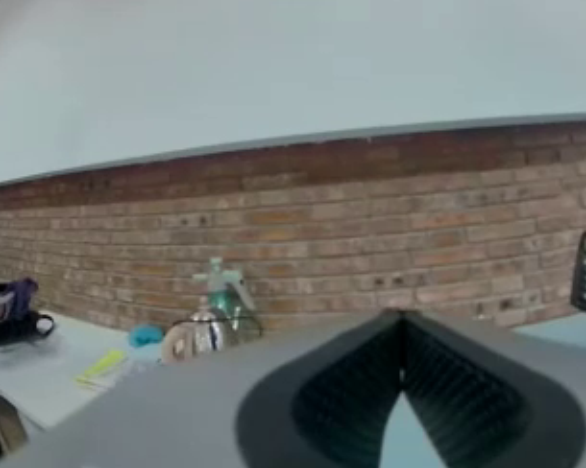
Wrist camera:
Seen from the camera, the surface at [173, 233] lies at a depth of one hundred twelve centimetres.
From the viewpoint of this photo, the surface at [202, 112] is eighty-nine centimetres away.
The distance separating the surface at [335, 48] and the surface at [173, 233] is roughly eighty-five centimetres.
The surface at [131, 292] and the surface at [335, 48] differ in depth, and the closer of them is the surface at [335, 48].
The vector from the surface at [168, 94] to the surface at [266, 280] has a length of seventy centimetres.
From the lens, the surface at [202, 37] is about eighty-eight centimetres away.
